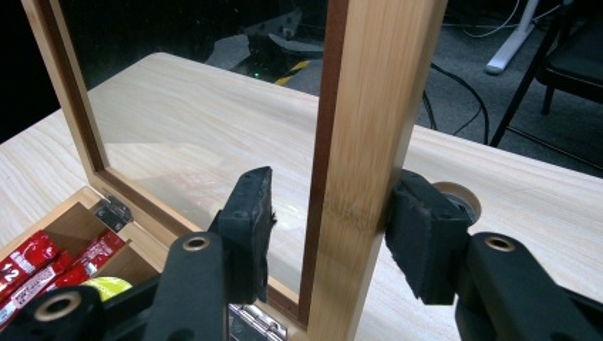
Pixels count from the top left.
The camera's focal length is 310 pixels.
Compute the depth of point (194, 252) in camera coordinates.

That's 2.6 inches.

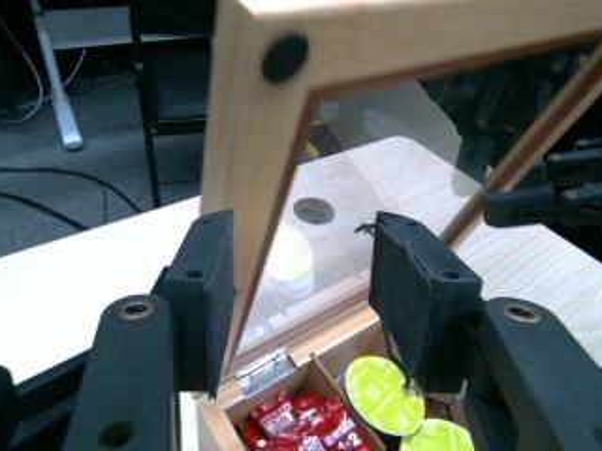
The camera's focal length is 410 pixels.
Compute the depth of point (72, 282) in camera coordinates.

That's 14.5 inches.

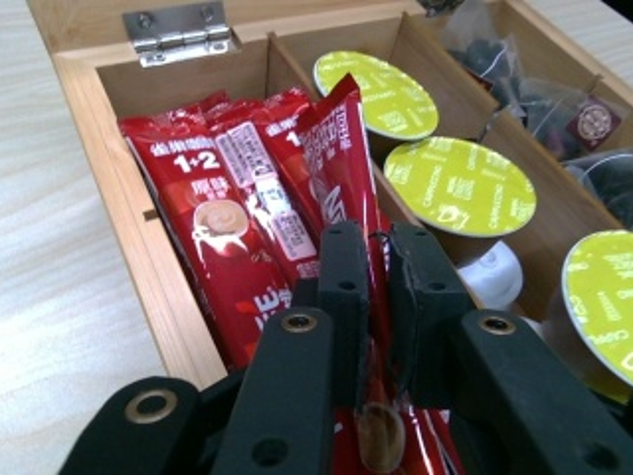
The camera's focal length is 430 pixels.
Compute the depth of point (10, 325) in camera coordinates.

That's 6.8 inches.

